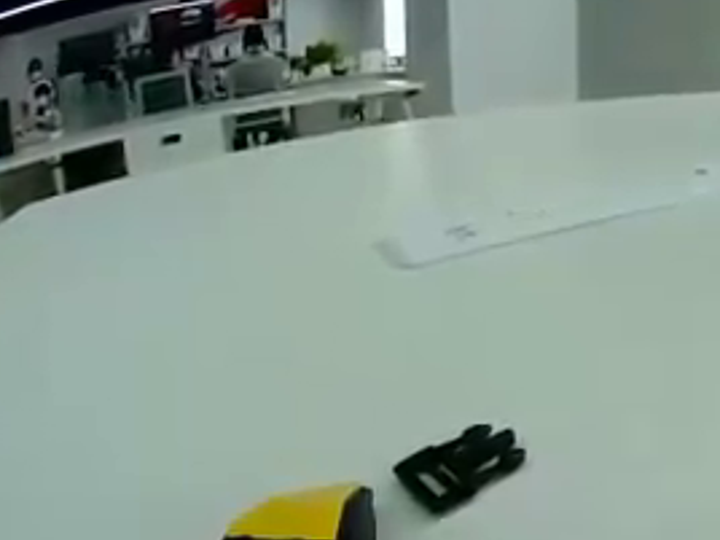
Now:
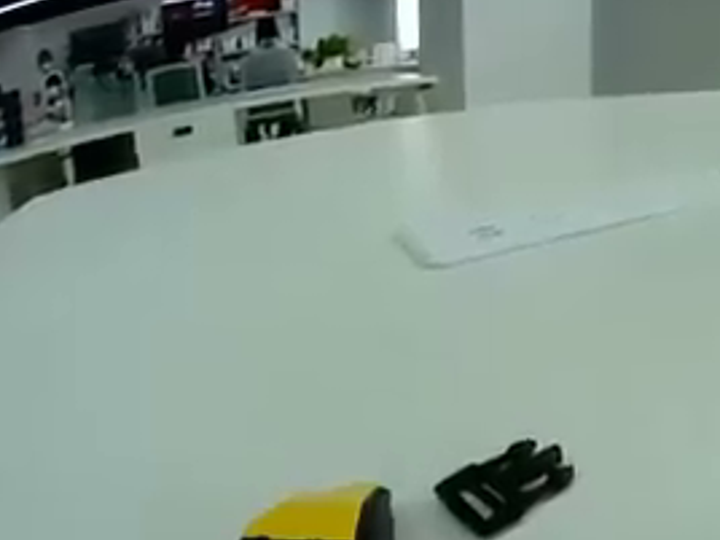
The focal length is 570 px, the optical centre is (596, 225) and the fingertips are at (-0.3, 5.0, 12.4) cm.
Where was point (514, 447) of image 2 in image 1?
[470, 430]
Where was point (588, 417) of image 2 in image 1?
[557, 407]
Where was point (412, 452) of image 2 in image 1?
[384, 443]
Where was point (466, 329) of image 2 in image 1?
[441, 325]
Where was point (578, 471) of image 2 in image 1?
[531, 455]
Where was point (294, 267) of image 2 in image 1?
[278, 270]
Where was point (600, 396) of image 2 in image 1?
[576, 392]
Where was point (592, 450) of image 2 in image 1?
[568, 445]
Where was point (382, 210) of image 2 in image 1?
[366, 215]
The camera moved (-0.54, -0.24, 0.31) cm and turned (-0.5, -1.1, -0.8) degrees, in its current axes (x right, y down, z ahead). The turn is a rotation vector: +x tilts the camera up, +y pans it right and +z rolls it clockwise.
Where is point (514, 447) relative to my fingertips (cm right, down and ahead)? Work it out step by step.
In image 1: (470, 430)
Lens distortion: too large to triangulate
Estimated depth ≈ 13.7 cm
Right of the camera ≈ -2.1 cm
Down from the camera ≈ 5.7 cm
Offset = (right, down, depth) - fingertips = (-2.1, 5.7, 13.7) - (-0.3, 5.0, 12.4) = (-1.8, 0.7, 1.3) cm
If I closed now, would that point be between the fingertips? maybe
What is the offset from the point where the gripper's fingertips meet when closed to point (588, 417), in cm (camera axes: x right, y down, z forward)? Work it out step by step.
In image 1: (557, 407)
Lens distortion: too large to triangulate
Estimated depth ≈ 15.7 cm
Right of the camera ≈ -0.2 cm
Down from the camera ≈ 5.5 cm
Offset = (right, down, depth) - fingertips = (-0.2, 5.5, 15.7) - (-0.3, 5.0, 12.4) = (0.1, 0.5, 3.3) cm
If I closed now, would that point be between the fingertips? no
